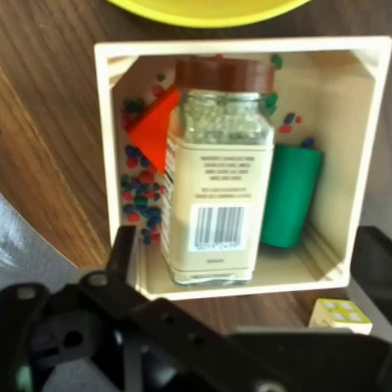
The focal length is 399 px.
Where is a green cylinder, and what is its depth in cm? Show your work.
Location: (291, 197)
Endpoints: (282, 247), (300, 147)
Apparent size = √((300 − 282)² + (247 − 147)²) = 102 px
Physical size ≈ 6.2 cm
Distance = focal length × physical size / apparent size = 399 × 6.2 / 102 = 24.3 cm
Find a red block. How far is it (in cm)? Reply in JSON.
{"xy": [155, 129], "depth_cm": 20.2}
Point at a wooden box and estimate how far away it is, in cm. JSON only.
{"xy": [245, 45], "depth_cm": 17.1}
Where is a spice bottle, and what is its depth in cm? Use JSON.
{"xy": [217, 186], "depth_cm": 17.1}
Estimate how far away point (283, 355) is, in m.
0.087
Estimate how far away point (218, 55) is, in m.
0.181
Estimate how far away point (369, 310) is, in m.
0.320
